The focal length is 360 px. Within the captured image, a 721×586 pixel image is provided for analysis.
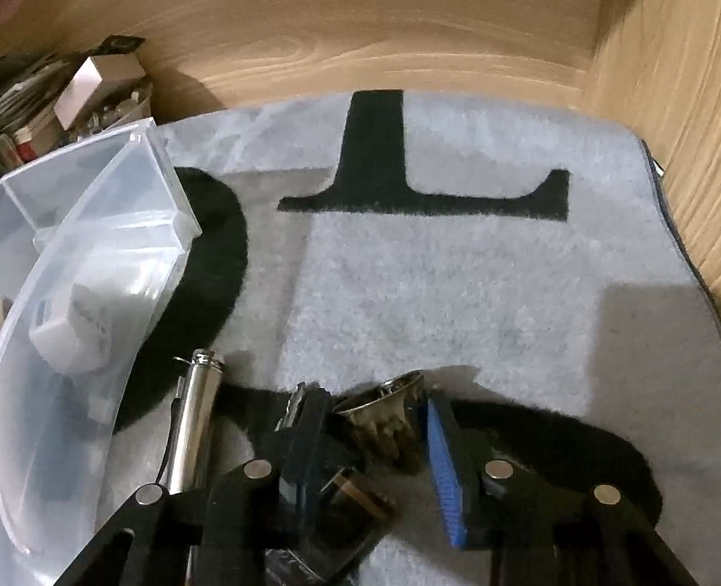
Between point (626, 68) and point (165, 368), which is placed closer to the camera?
point (165, 368)

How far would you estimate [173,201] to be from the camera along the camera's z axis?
17.0cm

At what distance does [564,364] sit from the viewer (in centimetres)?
12.9

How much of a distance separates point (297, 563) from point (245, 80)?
367mm

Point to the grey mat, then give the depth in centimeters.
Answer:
(472,288), 15.5 centimeters

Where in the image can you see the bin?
(61,288)

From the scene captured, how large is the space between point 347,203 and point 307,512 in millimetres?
160

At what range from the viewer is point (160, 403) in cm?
13.4

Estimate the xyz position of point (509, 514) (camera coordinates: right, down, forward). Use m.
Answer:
(0.030, 0.044, 0.059)

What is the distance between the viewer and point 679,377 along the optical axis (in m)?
0.113

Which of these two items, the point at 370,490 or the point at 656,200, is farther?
the point at 656,200

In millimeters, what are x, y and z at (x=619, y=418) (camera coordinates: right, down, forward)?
(103, 49, 110)

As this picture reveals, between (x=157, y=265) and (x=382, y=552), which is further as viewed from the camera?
(x=157, y=265)

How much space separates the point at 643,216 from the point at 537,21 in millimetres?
196

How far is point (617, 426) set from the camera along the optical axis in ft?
0.356

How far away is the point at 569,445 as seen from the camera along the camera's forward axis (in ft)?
0.357

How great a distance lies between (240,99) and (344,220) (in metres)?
0.228

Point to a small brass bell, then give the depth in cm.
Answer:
[384, 412], 10.5 cm

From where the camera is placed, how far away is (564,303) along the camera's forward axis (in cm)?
14.6

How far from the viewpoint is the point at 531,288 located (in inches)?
6.00

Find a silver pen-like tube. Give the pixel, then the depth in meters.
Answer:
[196,412], 0.121 meters
